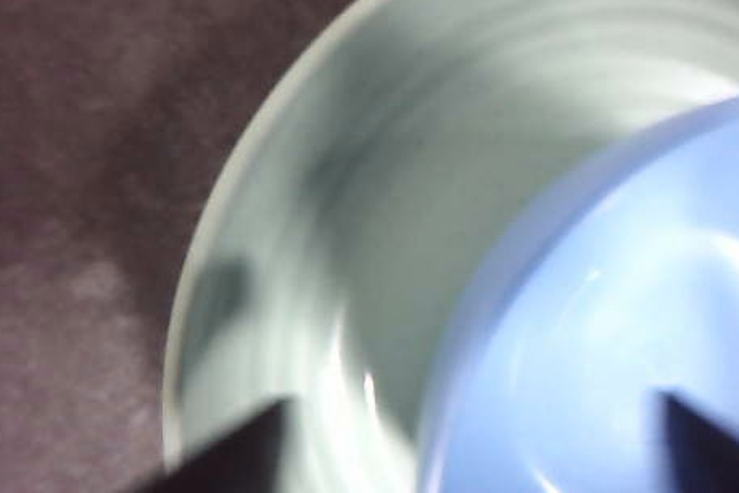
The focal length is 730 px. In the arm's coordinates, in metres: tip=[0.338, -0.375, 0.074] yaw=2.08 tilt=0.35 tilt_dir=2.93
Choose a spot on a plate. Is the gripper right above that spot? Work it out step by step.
Plate: pixel (369, 169)
Going straight down, the gripper lands at: (441, 354)
Offset right in the image ≈ -0.015 m
Offset up in the image ≈ 0.041 m
Image right, in the arm's axes = (cos(yaw), sin(yaw)) = (cos(2.08), sin(2.08)) = (-0.487, 0.873)
Image up, in the arm's axes = (-sin(yaw), cos(yaw)) = (-0.873, -0.487)
Move = offset right * image right + offset up * image up = -0.015 * (-0.487, 0.873) + 0.041 * (-0.873, -0.487) = (-0.028, -0.033) m
New position = tip + move = (0.338, -0.375) + (-0.028, -0.033) = (0.310, -0.408) m
Length of the move = sqrt((-0.028)^2 + (-0.033)^2) = 0.043 m
Lined up (within 0.02 m)? 0.043 >= 0.02, so no
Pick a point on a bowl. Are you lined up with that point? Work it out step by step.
Bowl: pixel (725, 381)
Going straight down, the gripper lands at: (441, 354)
Offset right in the image ≈ 0.073 m
Offset up in the image ≈ -0.013 m
Image right, in the arm's axes = (cos(yaw), sin(yaw)) = (cos(2.08), sin(2.08)) = (-0.487, 0.873)
Image up, in the arm's axes = (-sin(yaw), cos(yaw)) = (-0.873, -0.487)
Move = offset right * image right + offset up * image up = 0.073 * (-0.487, 0.873) + (-0.013) * (-0.873, -0.487) = (-0.024, 0.070) m
New position = tip + move = (0.338, -0.375) + (-0.024, 0.070) = (0.314, -0.305) m
Length of the move = sqrt((-0.024)^2 + 0.070^2) = 0.074 m
Lined up (within 0.02 m)? 0.074 >= 0.02, so no
